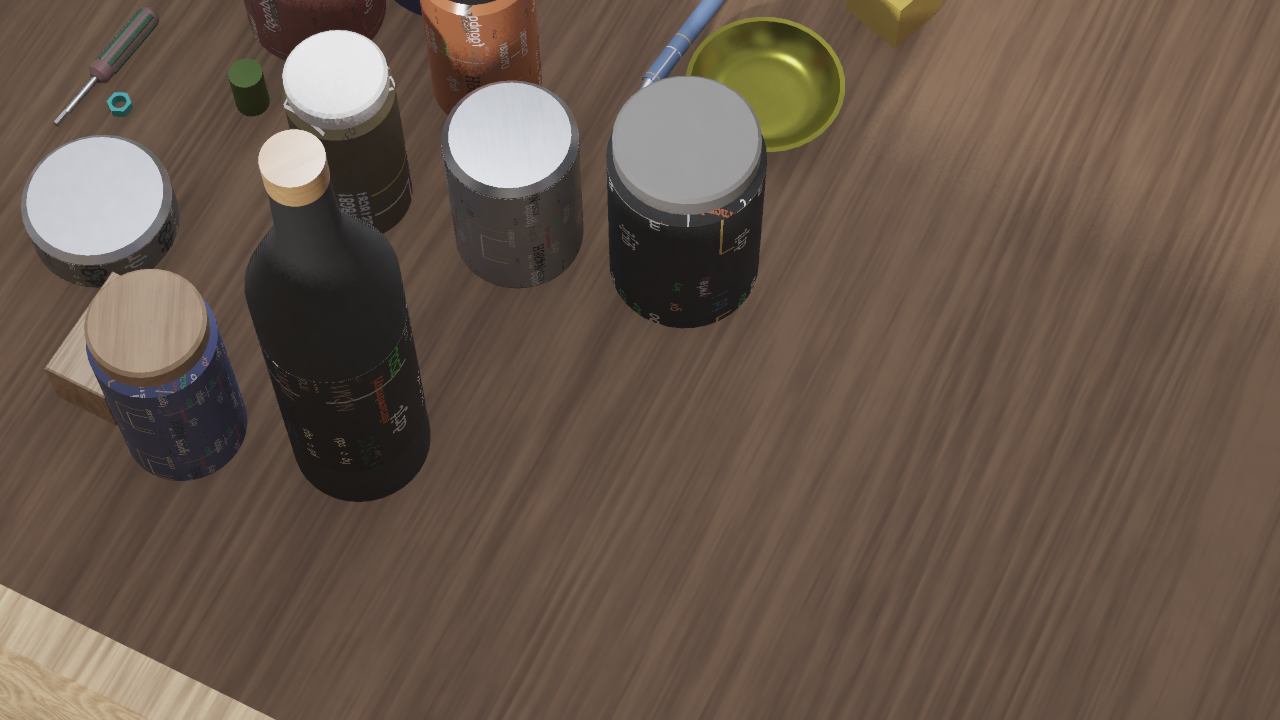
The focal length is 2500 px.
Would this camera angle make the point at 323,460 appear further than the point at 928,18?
No

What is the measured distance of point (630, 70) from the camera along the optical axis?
149.0 centimetres

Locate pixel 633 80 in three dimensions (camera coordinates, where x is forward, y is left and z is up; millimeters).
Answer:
(1487, 4, 166)

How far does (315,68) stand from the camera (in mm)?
1332

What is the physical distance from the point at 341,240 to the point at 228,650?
0.905 feet

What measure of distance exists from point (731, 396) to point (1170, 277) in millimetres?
262

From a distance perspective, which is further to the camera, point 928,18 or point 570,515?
point 928,18

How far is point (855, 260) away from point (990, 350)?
0.307 ft

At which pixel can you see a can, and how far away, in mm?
(100, 209), 1409 mm

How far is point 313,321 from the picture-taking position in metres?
1.189

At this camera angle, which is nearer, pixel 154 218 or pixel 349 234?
pixel 349 234

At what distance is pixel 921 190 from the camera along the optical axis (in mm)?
1453

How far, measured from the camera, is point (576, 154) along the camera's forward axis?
134.2cm

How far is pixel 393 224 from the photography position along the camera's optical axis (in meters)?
1.434

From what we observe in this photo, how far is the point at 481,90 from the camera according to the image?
1354mm

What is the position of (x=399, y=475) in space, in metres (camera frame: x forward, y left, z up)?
(1.355, 0.130, -0.063)

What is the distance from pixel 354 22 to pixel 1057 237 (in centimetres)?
42.7

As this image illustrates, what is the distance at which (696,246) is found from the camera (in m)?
1.322
